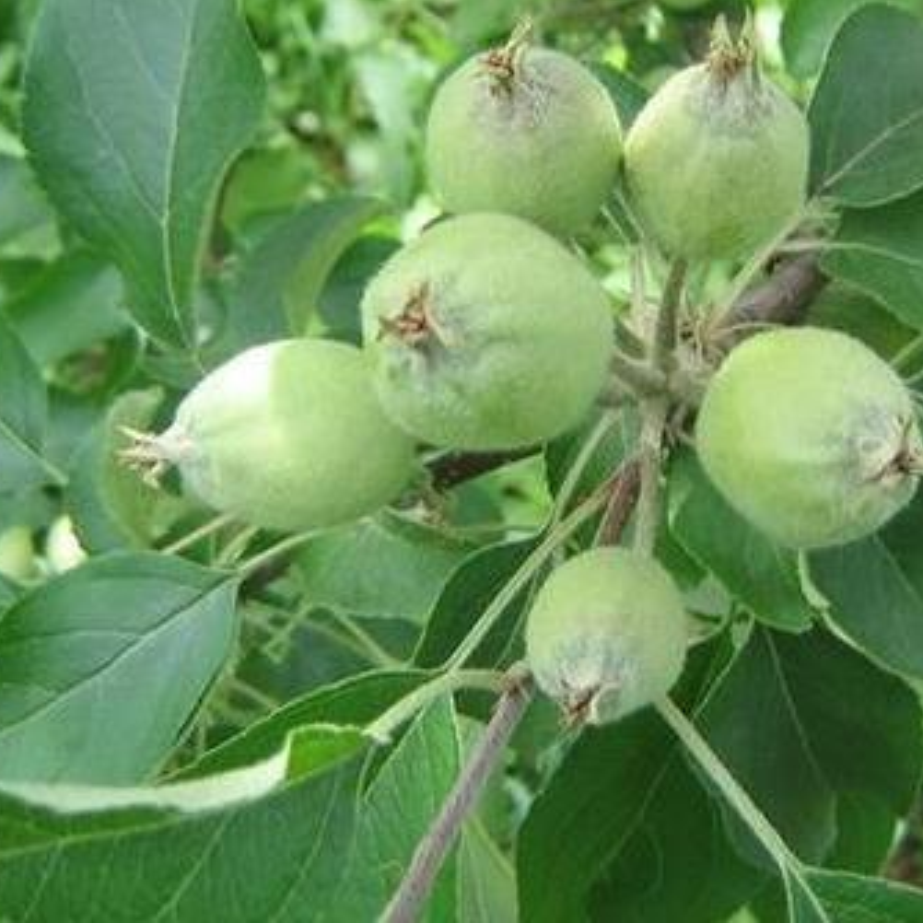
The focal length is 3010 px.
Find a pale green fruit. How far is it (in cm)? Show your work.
Location: (286, 438)
Opposite edges: (136, 446), (410, 443)
Size in the image = √((410 − 136)² + (446 − 443)²) = 274 px
Real size ≈ 3.0 cm
Distance from the camera = focal length × real size / size in the image = 3010 × 3.0 / 274 = 33.0 cm
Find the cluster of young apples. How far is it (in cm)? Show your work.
Location: (548, 352)
Opposite edges: (139, 457), (863, 346)
Size in the image = √((863 − 139)² + (457 − 346)²) = 732 px
Real size ≈ 8.1 cm
Distance from the camera = focal length × real size / size in the image = 3010 × 8.1 / 732 = 33.3 cm
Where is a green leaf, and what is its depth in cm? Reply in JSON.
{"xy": [147, 84], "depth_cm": 38.9}
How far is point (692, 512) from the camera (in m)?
0.349
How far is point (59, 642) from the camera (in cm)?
35.5
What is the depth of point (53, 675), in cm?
35.3
